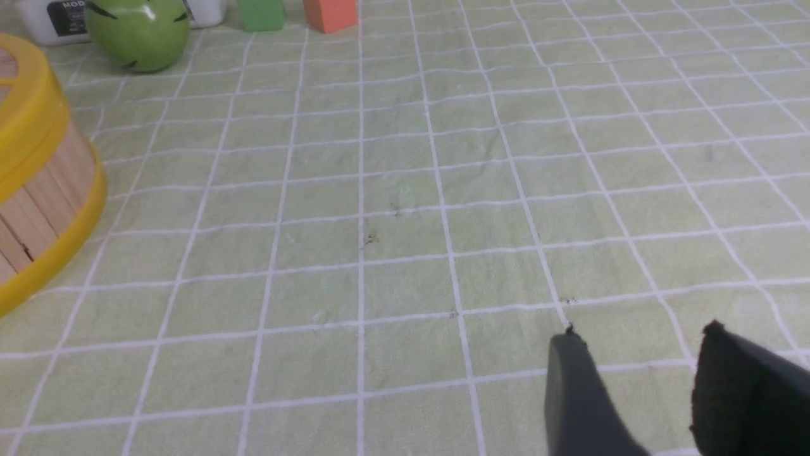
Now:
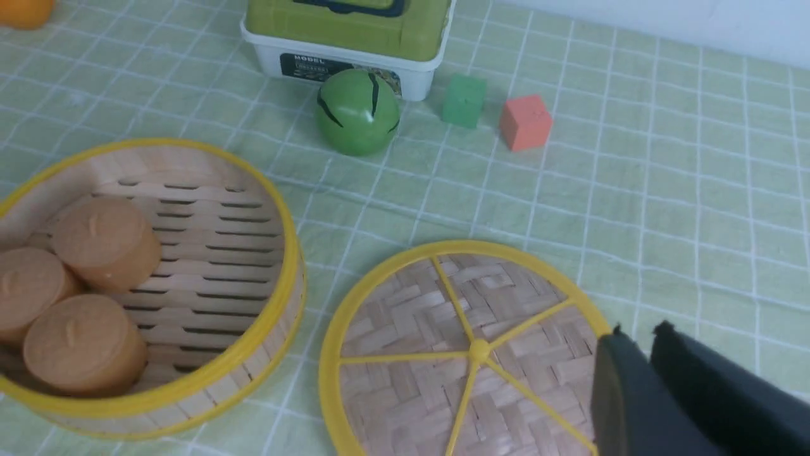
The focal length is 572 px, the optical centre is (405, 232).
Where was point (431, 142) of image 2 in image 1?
[238, 46]
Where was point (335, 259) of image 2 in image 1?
[141, 150]
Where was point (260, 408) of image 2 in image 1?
[52, 297]
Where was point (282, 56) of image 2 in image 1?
[49, 7]
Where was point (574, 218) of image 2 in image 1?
[403, 58]
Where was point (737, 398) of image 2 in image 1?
on the gripper
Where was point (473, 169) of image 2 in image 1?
[288, 52]
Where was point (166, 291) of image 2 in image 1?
out of view
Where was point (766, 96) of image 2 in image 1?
out of view
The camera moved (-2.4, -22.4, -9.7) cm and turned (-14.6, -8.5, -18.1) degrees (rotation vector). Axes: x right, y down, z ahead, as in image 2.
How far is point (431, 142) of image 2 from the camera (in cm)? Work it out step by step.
Same point in image 1: (238, 46)
Lens distortion: small
With the camera's turn undone = (238, 46) rotated by (14.6, 8.5, 18.1) degrees = (407, -161)
Disparity in y = -161 - 142 = -303 px
Pixels from centre = -161 - 232 = -393 px
Depth = (focal length * move down - pixels from centre * move ahead) / disparity = (572 * (-22.4) - (-393) * (-9.7)) / (-303) = (-12812.8 - 3812.1) / (-303) = -16624.9 / (-303) = 54.9 cm
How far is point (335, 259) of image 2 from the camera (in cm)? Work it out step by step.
Same point in image 1: (141, 150)
Lens distortion: small
With the camera's turn undone = (141, 150) rotated by (14.6, 8.5, 18.1) degrees = (281, -67)
Disparity in y = -67 - 259 = -326 px
Pixels from centre = -67 - 232 = -299 px
Depth = (focal length * move down - pixels from centre * move ahead) / disparity = (572 * (-22.4) - (-299) * (-9.7)) / (-326) = (-12812.8 - 2900.3) / (-326) = -15713.1 / (-326) = 48.2 cm
